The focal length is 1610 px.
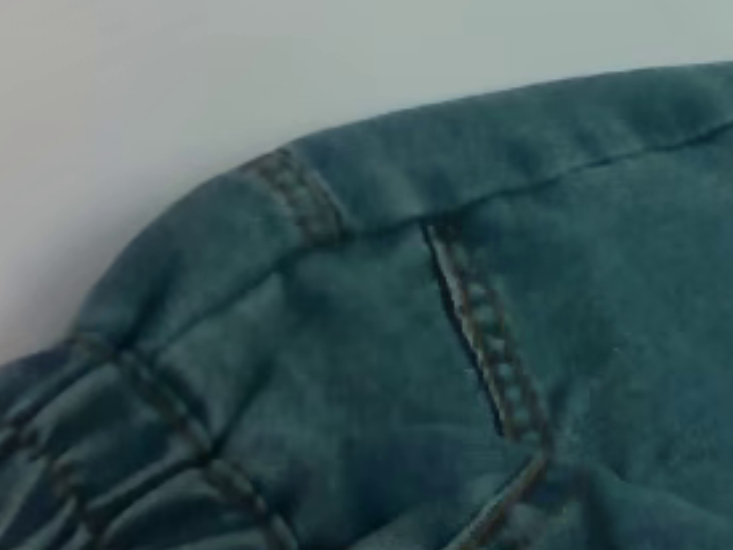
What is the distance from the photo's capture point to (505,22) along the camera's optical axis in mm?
381

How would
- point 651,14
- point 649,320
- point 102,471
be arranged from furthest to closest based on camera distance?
point 651,14 → point 649,320 → point 102,471

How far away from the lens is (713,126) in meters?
0.346

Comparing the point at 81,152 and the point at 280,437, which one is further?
the point at 81,152

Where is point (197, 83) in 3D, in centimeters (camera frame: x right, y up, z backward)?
(-3.3, 3.8, -32.7)

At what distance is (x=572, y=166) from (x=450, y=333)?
5.7 centimetres

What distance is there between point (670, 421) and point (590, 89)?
81 millimetres

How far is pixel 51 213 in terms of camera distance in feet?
0.955

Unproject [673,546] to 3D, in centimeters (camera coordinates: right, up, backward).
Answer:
(4.8, -4.3, -25.3)

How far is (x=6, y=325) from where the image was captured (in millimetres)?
271

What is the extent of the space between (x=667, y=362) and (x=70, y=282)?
0.106m

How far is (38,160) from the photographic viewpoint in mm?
298

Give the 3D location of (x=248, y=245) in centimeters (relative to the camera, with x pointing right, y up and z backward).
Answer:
(-1.9, 0.5, -26.6)

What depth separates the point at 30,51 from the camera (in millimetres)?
316

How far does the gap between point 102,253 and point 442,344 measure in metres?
0.062

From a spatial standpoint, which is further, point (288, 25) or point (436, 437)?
point (288, 25)

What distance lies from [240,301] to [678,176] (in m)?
0.111

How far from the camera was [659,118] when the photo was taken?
338 millimetres

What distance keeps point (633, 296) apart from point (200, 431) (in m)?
0.096

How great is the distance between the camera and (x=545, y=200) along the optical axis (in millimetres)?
307

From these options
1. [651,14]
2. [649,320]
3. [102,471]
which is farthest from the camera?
[651,14]

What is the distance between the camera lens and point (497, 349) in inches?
10.94
